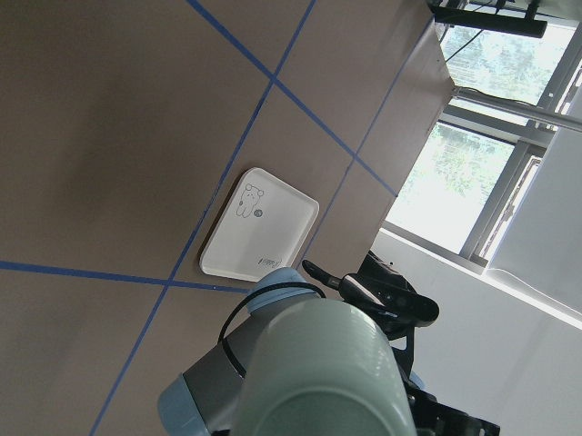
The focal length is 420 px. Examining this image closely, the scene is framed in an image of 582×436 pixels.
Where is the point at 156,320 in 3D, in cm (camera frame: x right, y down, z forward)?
(-24.0, 18.0, 75.5)

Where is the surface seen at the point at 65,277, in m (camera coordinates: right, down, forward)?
(-0.308, 0.079, 0.576)

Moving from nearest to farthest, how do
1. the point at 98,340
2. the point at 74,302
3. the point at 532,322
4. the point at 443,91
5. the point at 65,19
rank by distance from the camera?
the point at 65,19 → the point at 74,302 → the point at 98,340 → the point at 443,91 → the point at 532,322

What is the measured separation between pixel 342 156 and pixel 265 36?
40.5 cm

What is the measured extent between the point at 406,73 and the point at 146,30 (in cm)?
74.5

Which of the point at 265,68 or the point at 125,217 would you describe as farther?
the point at 265,68

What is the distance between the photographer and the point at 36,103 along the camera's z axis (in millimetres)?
458

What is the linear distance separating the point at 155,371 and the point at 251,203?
0.374m

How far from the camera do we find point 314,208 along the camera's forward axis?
3.304 feet

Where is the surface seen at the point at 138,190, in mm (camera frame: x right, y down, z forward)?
(-219, -42, 606)

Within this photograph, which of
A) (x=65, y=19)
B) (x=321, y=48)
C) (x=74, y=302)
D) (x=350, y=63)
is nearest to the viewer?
(x=65, y=19)

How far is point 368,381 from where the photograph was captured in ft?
0.428

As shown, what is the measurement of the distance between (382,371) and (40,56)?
47.6 cm

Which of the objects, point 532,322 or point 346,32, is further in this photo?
point 532,322

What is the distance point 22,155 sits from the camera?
1.540 feet

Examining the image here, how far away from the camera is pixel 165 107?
1.916 feet

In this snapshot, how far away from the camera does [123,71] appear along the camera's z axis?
51.5 centimetres

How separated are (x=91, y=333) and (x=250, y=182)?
365mm

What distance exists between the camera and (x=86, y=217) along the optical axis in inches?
22.16

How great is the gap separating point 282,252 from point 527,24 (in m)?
0.820

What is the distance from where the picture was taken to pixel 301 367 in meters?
0.131

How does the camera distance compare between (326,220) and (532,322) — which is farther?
(532,322)

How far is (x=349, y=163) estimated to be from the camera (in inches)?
41.45
